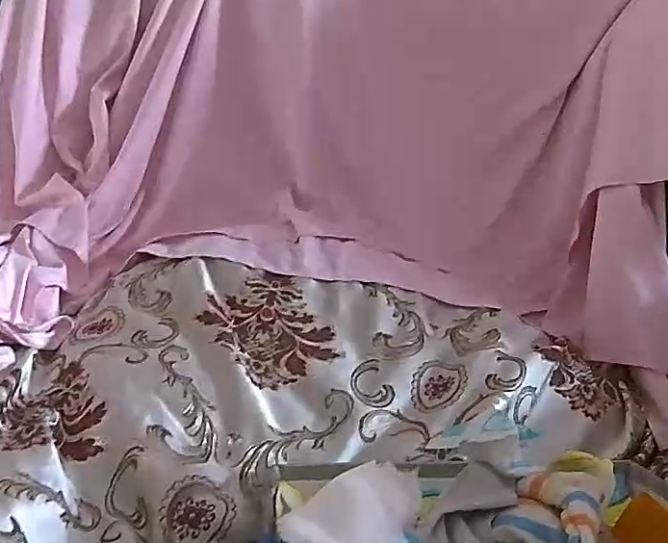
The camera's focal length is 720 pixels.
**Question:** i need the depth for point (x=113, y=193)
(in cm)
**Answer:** about 107.4 cm

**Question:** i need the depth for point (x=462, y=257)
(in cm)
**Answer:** about 115.6 cm

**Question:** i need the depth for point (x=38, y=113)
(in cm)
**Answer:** about 114.4 cm

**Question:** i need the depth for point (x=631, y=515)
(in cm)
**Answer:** about 50.6 cm

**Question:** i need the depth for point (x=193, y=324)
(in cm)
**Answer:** about 79.3 cm

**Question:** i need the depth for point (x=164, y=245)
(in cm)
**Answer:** about 94.1 cm

